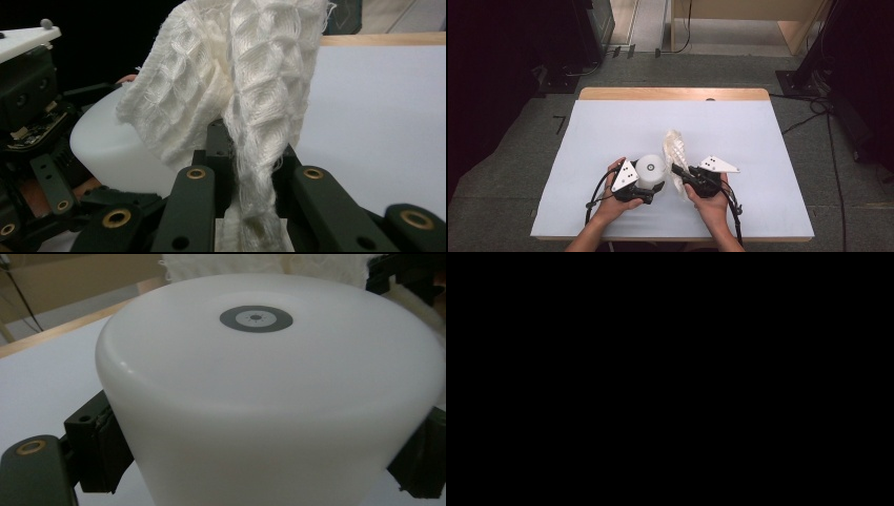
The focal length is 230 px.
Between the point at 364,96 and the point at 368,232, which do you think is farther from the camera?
the point at 364,96

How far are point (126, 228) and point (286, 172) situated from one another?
52 mm

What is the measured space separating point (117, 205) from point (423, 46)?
0.411 meters

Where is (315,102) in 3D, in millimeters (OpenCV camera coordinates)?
(120, -30, 293)

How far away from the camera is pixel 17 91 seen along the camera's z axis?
0.409ft

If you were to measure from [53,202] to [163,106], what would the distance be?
79 millimetres

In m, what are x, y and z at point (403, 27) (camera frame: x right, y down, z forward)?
(1.303, -0.708, 1.637)

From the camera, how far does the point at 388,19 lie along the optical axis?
1.848 m

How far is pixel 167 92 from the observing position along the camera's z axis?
95 mm

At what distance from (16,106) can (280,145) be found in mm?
145

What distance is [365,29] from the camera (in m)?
1.834

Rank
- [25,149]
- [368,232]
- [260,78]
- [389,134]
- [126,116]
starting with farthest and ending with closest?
[389,134], [25,149], [126,116], [260,78], [368,232]

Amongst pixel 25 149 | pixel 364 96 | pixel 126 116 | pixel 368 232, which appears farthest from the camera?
pixel 364 96

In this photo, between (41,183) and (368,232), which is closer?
(368,232)

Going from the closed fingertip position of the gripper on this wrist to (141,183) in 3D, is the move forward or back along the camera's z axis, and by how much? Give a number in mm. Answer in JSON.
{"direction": "forward", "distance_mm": 21}

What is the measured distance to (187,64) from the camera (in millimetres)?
93

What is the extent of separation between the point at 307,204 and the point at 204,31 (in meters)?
0.074

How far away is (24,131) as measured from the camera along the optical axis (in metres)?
0.138

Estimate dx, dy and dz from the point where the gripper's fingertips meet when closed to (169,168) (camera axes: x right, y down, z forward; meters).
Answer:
(-0.035, 0.015, 0.001)

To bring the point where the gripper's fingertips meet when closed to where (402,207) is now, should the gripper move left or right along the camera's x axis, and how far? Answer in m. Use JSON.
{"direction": "right", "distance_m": 0.038}

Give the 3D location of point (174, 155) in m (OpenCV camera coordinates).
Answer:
(-0.022, 0.013, 0.106)

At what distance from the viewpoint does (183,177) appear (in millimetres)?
70

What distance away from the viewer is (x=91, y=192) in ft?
0.403

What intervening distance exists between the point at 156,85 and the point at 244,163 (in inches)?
1.98

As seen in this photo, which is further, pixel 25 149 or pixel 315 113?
pixel 315 113

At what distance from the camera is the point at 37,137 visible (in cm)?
13.9

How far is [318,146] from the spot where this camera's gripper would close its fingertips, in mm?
154
